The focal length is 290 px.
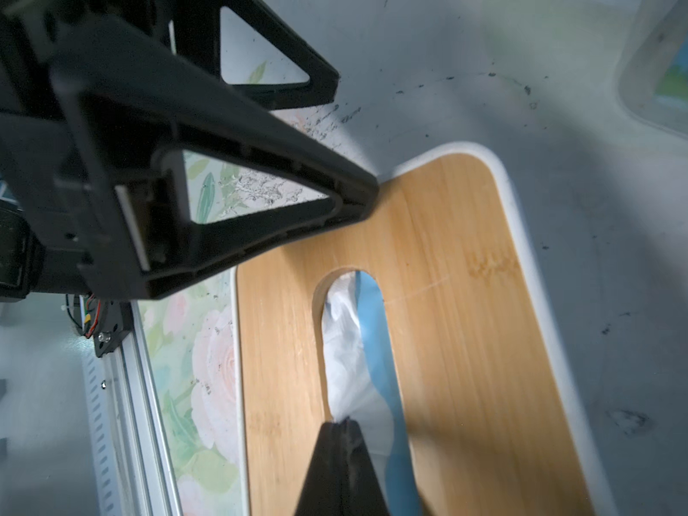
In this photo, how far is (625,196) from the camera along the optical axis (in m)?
0.134

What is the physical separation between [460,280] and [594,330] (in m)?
0.088

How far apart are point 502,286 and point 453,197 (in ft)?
0.095

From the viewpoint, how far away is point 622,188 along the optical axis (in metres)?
0.134

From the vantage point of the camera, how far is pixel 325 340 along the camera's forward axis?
11.1cm

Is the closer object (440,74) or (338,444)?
(338,444)

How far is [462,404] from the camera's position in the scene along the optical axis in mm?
83

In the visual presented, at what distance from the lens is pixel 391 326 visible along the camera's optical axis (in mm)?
96

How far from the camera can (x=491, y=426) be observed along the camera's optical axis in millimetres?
79

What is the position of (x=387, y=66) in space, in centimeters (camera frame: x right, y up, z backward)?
(2.9, 12.2, -20.3)

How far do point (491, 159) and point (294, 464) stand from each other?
4.57 inches

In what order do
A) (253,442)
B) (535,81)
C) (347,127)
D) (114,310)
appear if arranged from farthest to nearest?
1. (114,310)
2. (347,127)
3. (535,81)
4. (253,442)

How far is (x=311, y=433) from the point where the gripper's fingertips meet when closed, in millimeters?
12

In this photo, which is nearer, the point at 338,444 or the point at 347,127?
the point at 338,444

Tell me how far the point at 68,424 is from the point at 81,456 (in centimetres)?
5.6

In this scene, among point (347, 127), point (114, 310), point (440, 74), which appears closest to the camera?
point (440, 74)

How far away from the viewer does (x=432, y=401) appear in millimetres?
87

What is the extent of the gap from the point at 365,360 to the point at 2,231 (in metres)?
0.365

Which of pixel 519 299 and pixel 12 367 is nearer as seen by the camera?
pixel 519 299

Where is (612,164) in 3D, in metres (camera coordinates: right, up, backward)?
(0.121, 0.039, -0.138)

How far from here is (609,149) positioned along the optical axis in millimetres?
139

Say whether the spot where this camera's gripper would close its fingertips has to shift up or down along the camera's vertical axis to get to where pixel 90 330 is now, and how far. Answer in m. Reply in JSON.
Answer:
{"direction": "down", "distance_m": 0.030}

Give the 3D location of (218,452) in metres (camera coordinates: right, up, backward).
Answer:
(-0.101, -0.146, -0.224)

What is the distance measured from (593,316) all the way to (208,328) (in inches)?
10.29

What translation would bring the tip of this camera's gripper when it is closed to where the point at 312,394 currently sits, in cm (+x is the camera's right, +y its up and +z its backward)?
(-0.8, 0.7, -1.0)

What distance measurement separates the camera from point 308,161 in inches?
3.12

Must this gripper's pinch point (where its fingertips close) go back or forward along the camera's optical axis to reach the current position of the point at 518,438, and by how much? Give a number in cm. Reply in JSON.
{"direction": "back", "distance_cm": 1.8}
